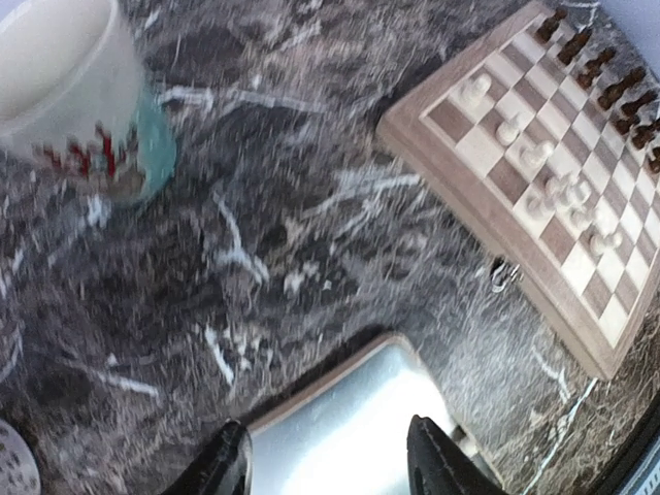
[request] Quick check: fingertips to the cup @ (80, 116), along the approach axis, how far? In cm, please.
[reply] 7.0cm.
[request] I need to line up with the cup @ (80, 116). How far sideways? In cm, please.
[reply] Left by 10.6cm.
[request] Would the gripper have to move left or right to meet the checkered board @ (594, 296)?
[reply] Right.
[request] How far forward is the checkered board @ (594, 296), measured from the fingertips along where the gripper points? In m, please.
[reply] 0.128m.
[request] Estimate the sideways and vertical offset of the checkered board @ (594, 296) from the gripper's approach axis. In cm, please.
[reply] Right by 21.6cm, down by 3.9cm.
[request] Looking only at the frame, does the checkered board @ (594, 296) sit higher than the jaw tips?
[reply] Yes.
